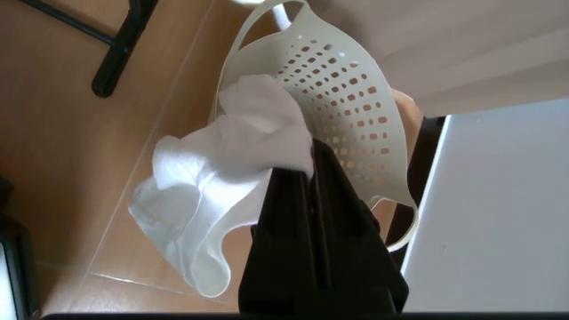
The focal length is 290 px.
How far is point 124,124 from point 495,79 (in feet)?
3.191

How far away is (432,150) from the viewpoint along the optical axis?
1015 mm

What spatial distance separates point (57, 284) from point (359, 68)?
0.815 meters

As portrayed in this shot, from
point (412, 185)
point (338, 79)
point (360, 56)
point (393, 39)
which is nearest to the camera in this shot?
point (360, 56)

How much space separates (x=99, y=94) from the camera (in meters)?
0.677

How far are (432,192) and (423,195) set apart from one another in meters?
0.029

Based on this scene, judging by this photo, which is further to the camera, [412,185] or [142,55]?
[412,185]

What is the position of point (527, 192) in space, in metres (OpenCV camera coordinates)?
(0.614, 0.081, 0.719)

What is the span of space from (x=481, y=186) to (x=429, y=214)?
179 millimetres

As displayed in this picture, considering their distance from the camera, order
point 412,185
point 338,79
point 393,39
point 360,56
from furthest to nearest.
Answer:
point 412,185 → point 393,39 → point 338,79 → point 360,56

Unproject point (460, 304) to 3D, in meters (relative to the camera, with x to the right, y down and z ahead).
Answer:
(0.467, 0.379, 0.755)

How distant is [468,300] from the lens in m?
0.743

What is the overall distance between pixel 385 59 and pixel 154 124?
708 millimetres

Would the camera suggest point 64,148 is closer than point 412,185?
Yes

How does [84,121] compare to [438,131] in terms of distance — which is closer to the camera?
[84,121]

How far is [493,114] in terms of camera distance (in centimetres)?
87.3

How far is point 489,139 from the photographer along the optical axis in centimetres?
85.8

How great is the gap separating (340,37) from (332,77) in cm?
14.5

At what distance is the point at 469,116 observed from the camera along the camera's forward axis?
3.101 feet

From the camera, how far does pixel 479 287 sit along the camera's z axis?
0.734 m

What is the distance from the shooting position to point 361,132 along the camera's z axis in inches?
28.42

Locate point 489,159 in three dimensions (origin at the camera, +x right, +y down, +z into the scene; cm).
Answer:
(60.1, -0.2, 83.6)

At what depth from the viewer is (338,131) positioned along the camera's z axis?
0.797 m
